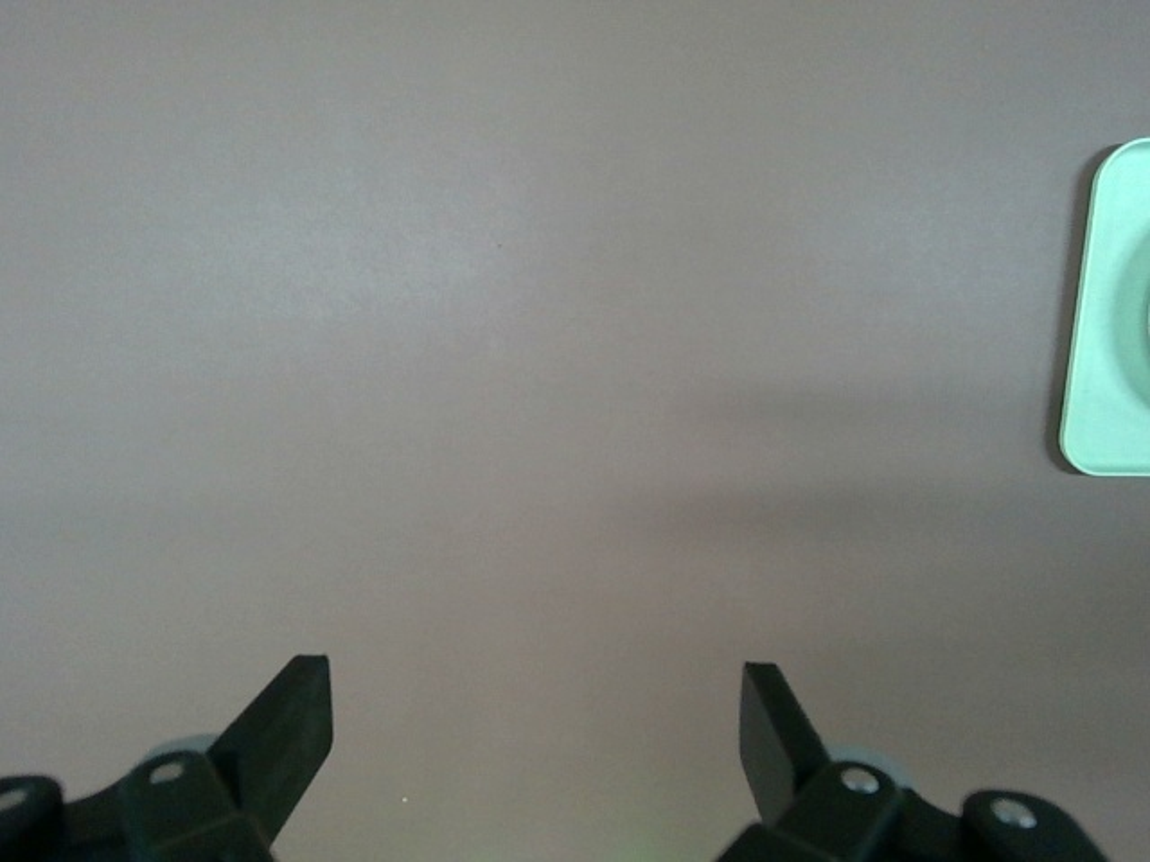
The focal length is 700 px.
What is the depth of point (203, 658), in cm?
63.0
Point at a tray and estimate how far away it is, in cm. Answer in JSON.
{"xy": [1098, 324], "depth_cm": 55.8}
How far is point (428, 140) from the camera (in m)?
0.551
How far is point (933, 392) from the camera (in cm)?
57.7
